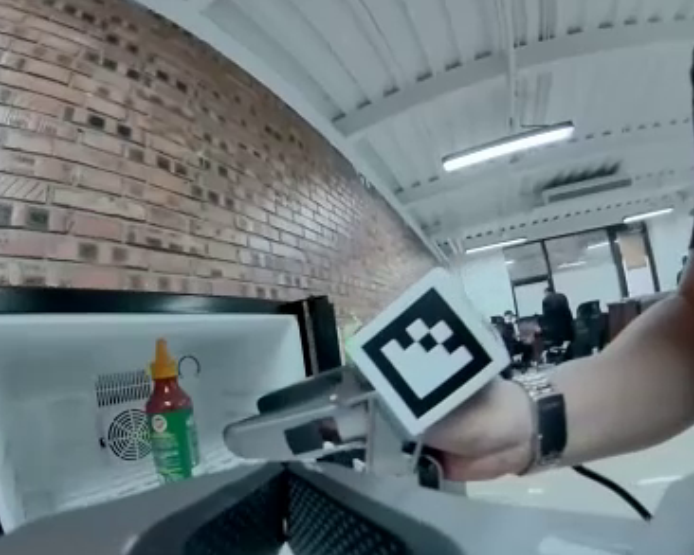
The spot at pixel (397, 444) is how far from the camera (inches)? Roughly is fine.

6 inches

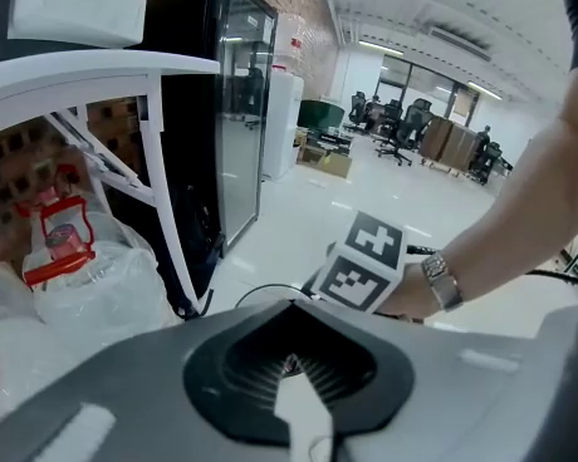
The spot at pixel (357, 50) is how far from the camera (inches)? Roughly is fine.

128 inches

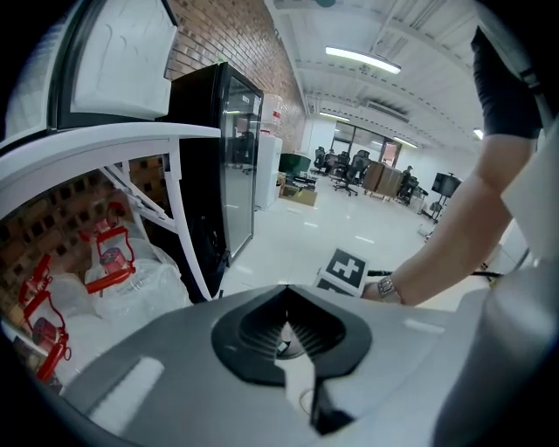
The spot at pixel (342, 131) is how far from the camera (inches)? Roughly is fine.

159 inches

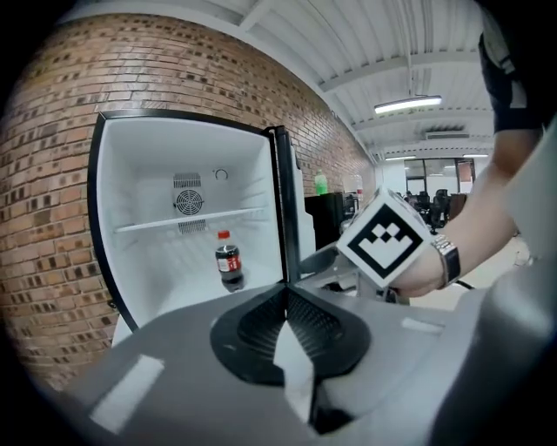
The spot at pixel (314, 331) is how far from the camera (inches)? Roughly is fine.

3 inches

